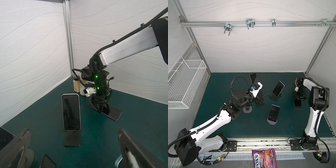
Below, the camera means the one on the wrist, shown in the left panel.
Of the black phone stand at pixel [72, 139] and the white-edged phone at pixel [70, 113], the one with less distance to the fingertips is the white-edged phone.
